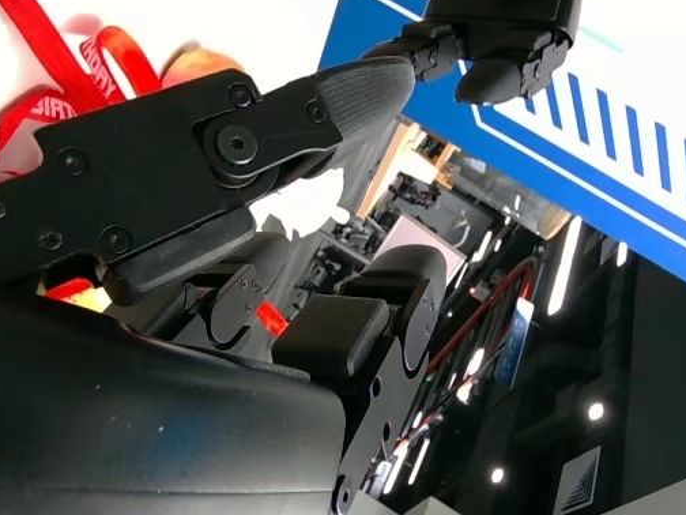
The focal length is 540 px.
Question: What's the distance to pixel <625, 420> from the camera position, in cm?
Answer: 265.2 cm

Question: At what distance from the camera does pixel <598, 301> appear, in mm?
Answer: 3629 mm

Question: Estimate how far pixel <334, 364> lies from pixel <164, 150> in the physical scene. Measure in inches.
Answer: 2.1 in

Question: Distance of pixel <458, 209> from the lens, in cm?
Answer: 491.9 cm

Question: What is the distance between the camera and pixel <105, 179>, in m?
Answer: 0.078 m

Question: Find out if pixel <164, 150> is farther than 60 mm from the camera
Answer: yep

